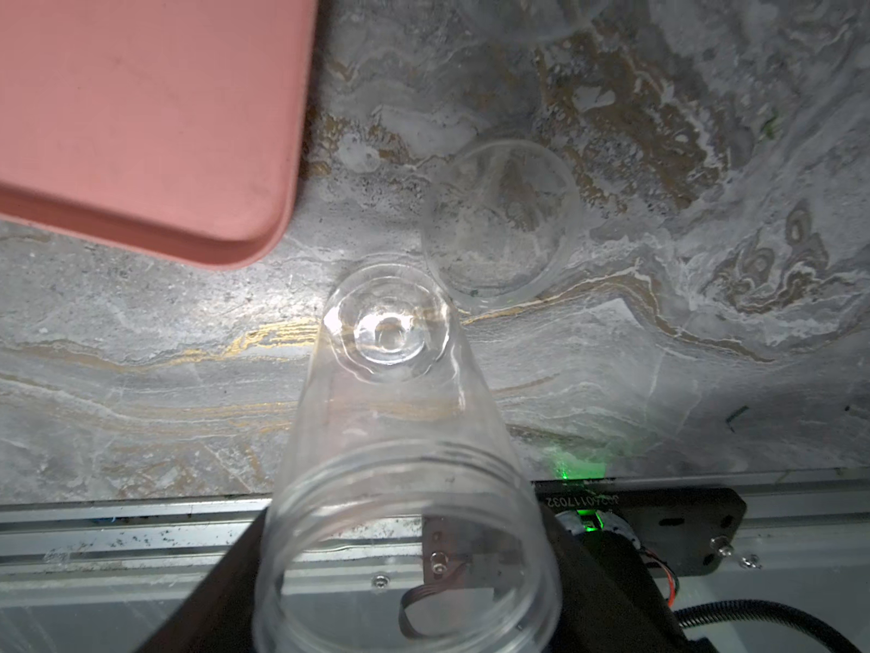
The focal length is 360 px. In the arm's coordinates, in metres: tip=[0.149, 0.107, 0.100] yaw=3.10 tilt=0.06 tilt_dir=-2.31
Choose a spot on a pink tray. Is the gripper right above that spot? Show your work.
Pink tray: at (109, 121)
Where the gripper would land: (401, 345)
Gap right in the image ≈ -0.112 m
Gap up in the image ≈ 0.092 m
Image right, in the arm's axes = (cos(yaw), sin(yaw)) = (cos(3.10), sin(3.10)) = (-0.999, 0.042)
Image up, in the arm's axes = (-sin(yaw), cos(yaw)) = (-0.042, -0.999)
Move = gap right · image right + gap up · image up = -0.112 · (-0.999, 0.042) + 0.092 · (-0.042, -0.999) = (0.108, -0.097) m
Target = tip + move = (0.149, 0.107) + (0.108, -0.097) = (0.257, 0.010) m
Distance to move = √(0.108² + (-0.097)²) = 0.145 m
Lined up (within 0.02 m)? 0.145 ≥ 0.02, so no
